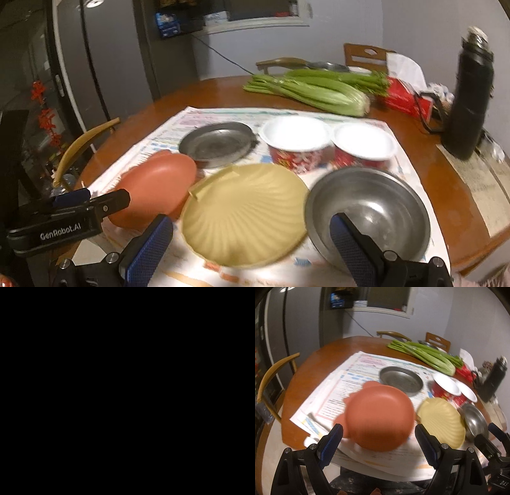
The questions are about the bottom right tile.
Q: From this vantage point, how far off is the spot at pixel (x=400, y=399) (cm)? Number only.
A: 23.0
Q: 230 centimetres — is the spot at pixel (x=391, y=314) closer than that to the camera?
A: Yes.
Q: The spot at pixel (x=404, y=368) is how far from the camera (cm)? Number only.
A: 36.1
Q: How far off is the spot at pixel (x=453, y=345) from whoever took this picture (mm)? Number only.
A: 1086
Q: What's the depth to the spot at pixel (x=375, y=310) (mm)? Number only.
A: 1072
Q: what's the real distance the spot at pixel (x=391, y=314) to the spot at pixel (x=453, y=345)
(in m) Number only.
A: 0.958
